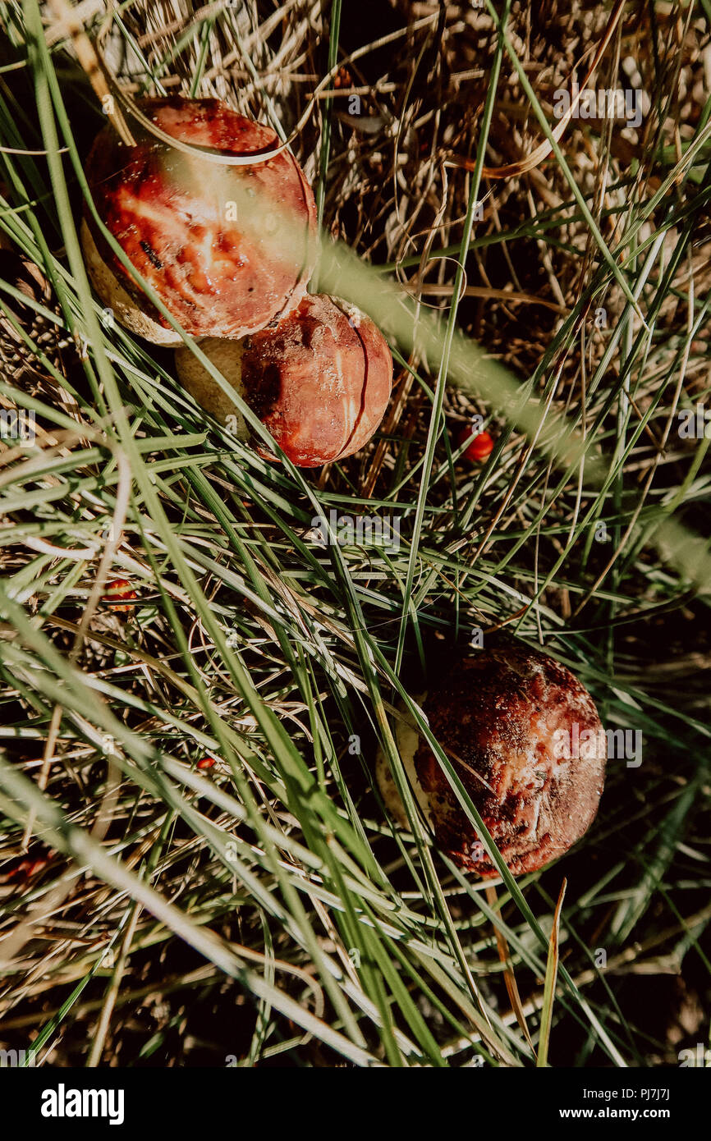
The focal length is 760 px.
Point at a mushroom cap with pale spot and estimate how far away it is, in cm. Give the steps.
Position in the image: (505, 760)
Endpoints: (484, 877), (525, 650)
Size in pixels = √((525 − 484)² + (877 − 650)²) = 231 px
Actual size ≈ 5.9 cm
Distance = focal length × actual size ÷ size in pixels = 760 × 5.9 ÷ 231 = 19.4 cm
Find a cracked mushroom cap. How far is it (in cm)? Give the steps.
Position in the image: (199, 224)
Endpoints: (108, 126), (268, 322)
Size in pixels = √((268 − 108)² + (322 − 126)²) = 253 px
Actual size ≈ 5.6 cm
Distance = focal length × actual size ÷ size in pixels = 760 × 5.6 ÷ 253 = 16.8 cm
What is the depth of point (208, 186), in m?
0.163
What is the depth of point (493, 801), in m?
0.192
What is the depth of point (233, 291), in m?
0.170
